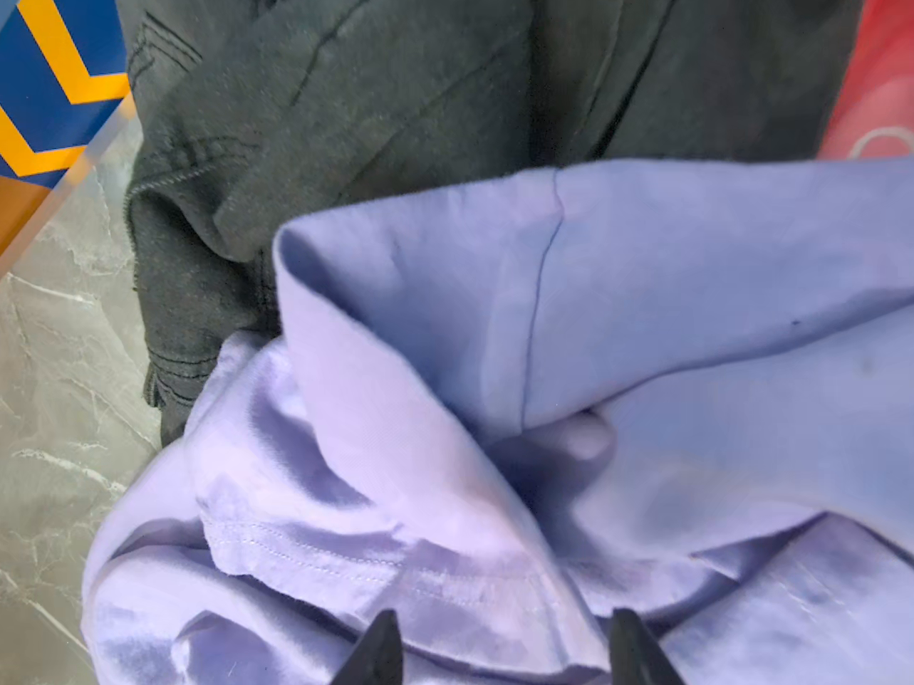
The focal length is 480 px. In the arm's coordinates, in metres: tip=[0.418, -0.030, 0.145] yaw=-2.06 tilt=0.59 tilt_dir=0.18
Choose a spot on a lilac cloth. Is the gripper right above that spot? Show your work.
Lilac cloth: pixel (671, 389)
Going straight down, the gripper lands at: (538, 581)
Gap right in the image ≈ 0.032 m
Gap up in the image ≈ 0.045 m
Image right, in the arm's axes = (cos(yaw), sin(yaw)) = (cos(-2.06), sin(-2.06)) = (-0.470, -0.883)
Image up, in the arm's axes = (-sin(yaw), cos(yaw)) = (0.883, -0.470)
Move = gap right · image right + gap up · image up = 0.032 · (-0.470, -0.883) + 0.045 · (0.883, -0.470) = (0.025, -0.049) m
Goal = tip + move = (0.418, -0.030) + (0.025, -0.049) = (0.443, -0.079) m
Length of the move = √(0.025² + (-0.049)²) = 0.055 m
Lined up (within 0.02 m)? 0.055 ≥ 0.02, so no
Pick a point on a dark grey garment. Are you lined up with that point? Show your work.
Dark grey garment: pixel (409, 72)
Going straight down, the gripper lands at: (538, 581)
Gap right in the image ≈ -0.024 m
Gap up in the image ≈ 0.112 m
Image right, in the arm's axes = (cos(yaw), sin(yaw)) = (cos(-2.06), sin(-2.06)) = (-0.470, -0.883)
Image up, in the arm's axes = (-sin(yaw), cos(yaw)) = (0.883, -0.470)
Move = gap right · image right + gap up · image up = -0.024 · (-0.470, -0.883) + 0.112 · (0.883, -0.470) = (0.110, -0.031) m
Goal = tip + move = (0.418, -0.030) + (0.110, -0.031) = (0.528, -0.061) m
Length of the move = √(0.110² + (-0.031)²) = 0.114 m
Lined up (within 0.02 m)? 0.114 ≥ 0.02, so no
